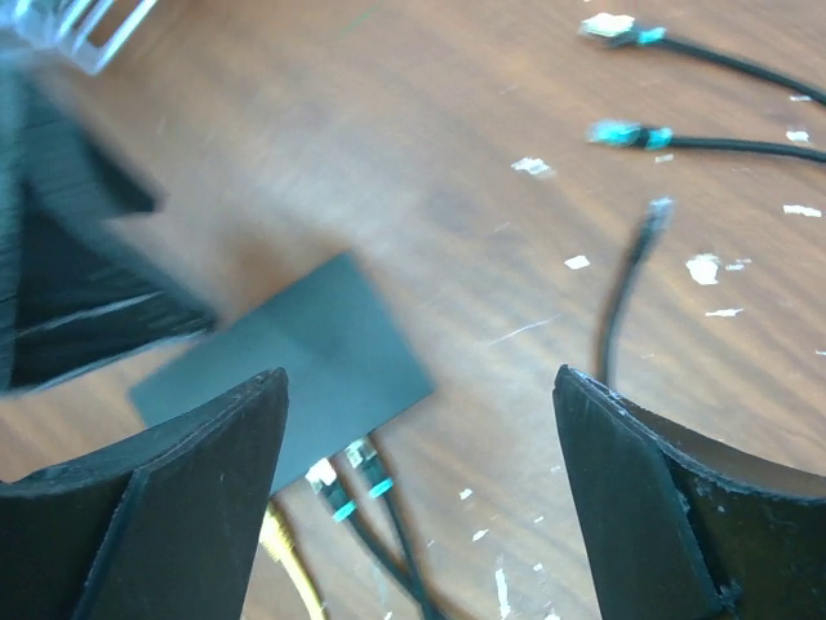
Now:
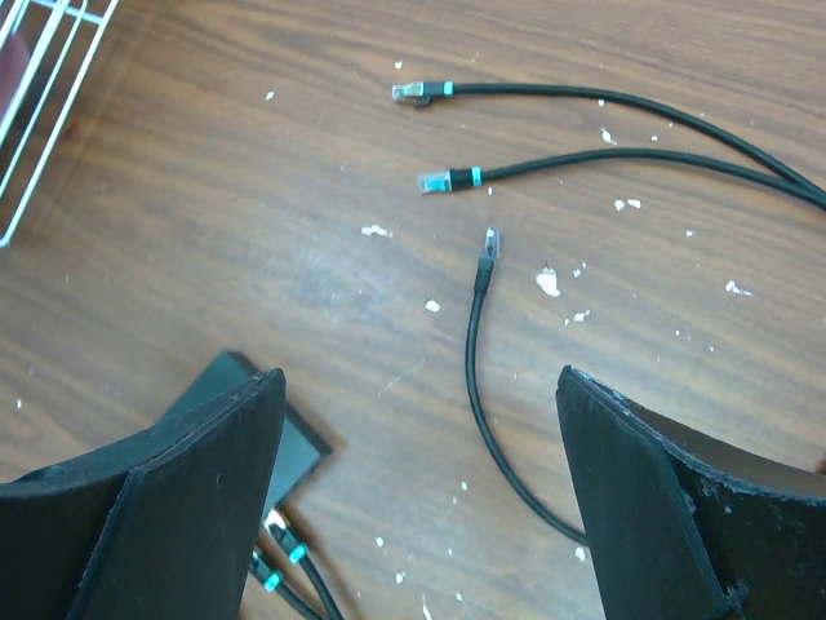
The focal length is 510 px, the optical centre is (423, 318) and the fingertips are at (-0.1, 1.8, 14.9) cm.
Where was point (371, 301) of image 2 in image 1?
[509, 241]
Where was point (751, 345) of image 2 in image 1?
out of view
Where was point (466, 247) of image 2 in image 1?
[625, 210]
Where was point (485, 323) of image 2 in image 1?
[628, 294]
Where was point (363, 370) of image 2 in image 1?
[486, 311]
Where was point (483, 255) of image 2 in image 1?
[644, 223]
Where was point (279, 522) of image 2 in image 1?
[365, 451]
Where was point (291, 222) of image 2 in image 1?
[437, 134]
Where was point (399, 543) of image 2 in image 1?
[486, 499]
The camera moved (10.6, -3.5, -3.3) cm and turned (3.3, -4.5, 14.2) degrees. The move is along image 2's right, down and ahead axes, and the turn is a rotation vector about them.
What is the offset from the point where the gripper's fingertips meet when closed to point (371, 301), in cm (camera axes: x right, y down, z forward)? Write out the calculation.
In image 1: (509, 241)
Lens distortion: small
Corrected for the turn = (509, 241) rotated by (-3.3, 4.5, -14.2) degrees = (531, 246)
Shift in x = 531 - 371 = 160 px
Pixels from centre = 531 - 423 = 108 px
Depth = (focal length × move right - pixels from centre × move ahead) / shift = (510 × 10.6 - 108 × (-3.3)) / 160 = (5406 - (-356.4)) / 160 = 5762.4 / 160 = 36.0 cm
Right of the camera = (x - centre x) × depth / focal length = (371 - 423) × 36.0 / 510 = -3.7 cm
Down from the camera = (y - centre y) × depth / focal length = (301 - 318) × 36.0 / 510 = -1.2 cm
From the fingertips = (right, down, depth) - fingertips = (-3.7, -1.2, 36.0) - (-0.1, 1.8, 14.9) = (-3.6, -3.0, 21.1) cm
Between the fingers? no
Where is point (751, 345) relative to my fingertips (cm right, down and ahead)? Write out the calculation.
In image 1: out of view, so can't triangulate
Depth ≈ 31.5 cm
Right of the camera ≈ 20.6 cm
Down from the camera ≈ 1.7 cm
From the fingertips = (right, down, depth) - fingertips = (20.6, 1.7, 31.5) - (-0.1, 1.8, 14.9) = (20.7, -0.1, 16.6) cm
Between the fingers? no
